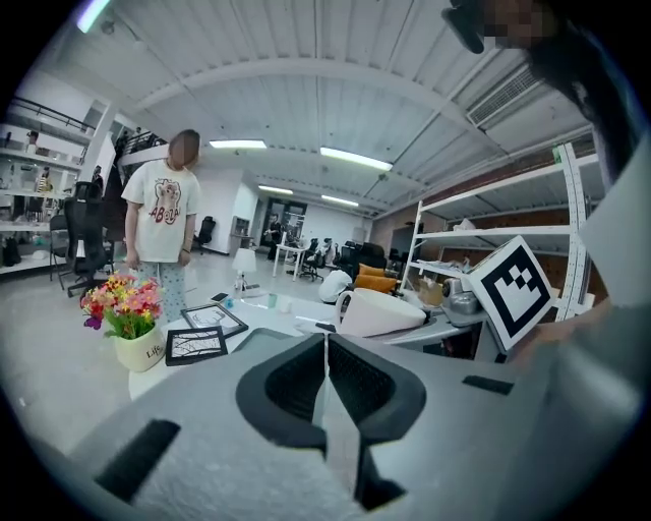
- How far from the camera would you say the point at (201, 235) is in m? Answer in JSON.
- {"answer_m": 4.09}
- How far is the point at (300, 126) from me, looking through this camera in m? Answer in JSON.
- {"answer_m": 2.21}
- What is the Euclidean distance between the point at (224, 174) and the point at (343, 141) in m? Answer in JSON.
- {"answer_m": 4.08}
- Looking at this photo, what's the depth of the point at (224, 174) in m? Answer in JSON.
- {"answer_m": 4.14}
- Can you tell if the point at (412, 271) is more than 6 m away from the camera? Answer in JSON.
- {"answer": false}
